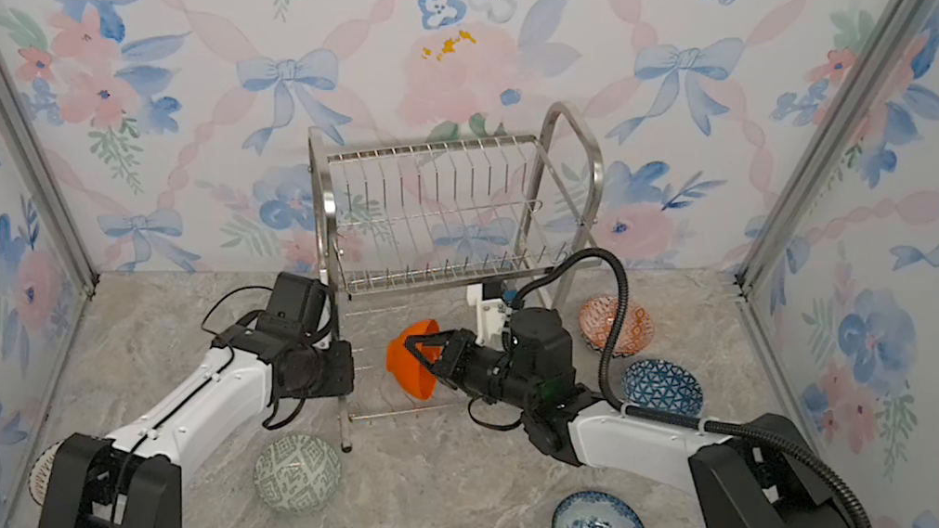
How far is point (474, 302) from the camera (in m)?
0.87
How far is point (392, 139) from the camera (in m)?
1.05
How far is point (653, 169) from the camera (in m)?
1.10
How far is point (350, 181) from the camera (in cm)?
111.9
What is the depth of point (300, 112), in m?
1.02
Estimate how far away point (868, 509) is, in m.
0.98
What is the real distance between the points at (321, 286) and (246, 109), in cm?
39.9
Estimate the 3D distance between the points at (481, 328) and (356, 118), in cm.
39.7
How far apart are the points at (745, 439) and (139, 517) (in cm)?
47.6
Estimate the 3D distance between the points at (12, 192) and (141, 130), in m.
0.22
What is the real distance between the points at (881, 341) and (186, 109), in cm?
102.7
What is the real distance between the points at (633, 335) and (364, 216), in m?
0.48
